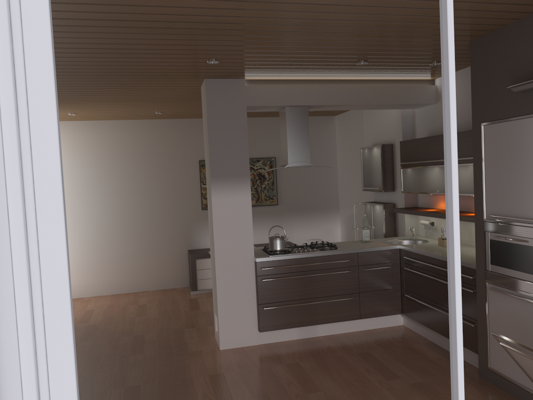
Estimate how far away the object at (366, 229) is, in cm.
530.7
